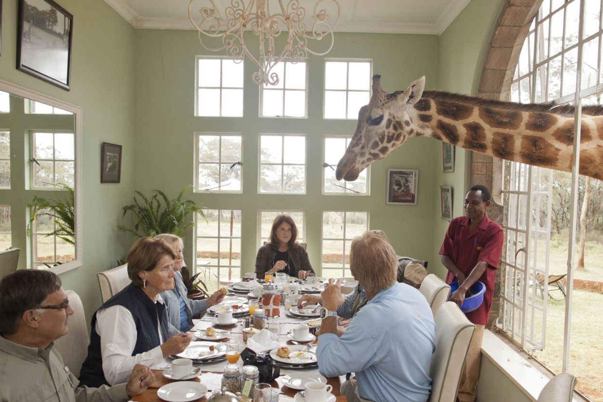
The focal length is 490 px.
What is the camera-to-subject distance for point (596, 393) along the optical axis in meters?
4.60

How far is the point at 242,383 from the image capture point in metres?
1.80

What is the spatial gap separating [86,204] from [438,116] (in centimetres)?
338

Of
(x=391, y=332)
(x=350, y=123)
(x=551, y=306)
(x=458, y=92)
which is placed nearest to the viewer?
(x=391, y=332)

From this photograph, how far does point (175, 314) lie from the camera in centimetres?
301

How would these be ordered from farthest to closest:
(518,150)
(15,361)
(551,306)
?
(551,306) > (518,150) > (15,361)

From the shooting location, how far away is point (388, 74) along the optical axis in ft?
19.2

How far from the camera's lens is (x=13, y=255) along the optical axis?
3.41 metres

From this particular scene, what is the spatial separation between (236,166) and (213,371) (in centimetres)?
407

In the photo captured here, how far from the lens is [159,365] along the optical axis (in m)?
2.21

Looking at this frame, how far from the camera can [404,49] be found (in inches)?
230

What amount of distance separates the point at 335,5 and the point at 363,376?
4.36 m

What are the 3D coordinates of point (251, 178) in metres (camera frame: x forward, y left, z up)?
(6.00, 0.60, 0.26)

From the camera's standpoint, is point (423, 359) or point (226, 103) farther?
point (226, 103)

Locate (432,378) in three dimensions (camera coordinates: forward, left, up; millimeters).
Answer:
(2193, -592, -805)

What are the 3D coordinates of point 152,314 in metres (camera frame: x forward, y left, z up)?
(2.43, 0.73, -0.55)

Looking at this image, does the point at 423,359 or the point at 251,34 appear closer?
the point at 423,359

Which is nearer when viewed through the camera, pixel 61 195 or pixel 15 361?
pixel 15 361

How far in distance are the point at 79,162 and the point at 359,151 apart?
101 inches

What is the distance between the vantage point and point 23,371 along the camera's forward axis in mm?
1652

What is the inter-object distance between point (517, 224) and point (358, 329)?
2.52 metres

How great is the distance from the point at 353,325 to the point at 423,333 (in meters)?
0.32

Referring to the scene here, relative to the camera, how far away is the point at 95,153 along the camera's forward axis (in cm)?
497
